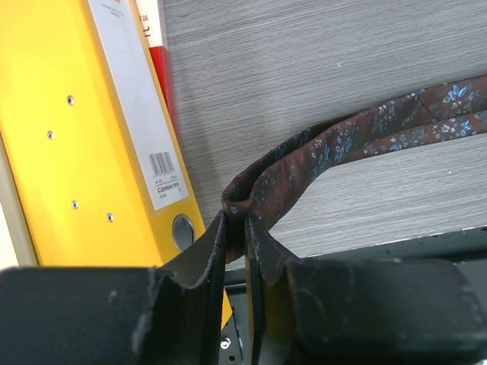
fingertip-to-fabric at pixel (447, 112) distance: 228 millimetres.
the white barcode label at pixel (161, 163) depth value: 221 millimetres.
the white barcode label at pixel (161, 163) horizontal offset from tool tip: Left: 57 millimetres.
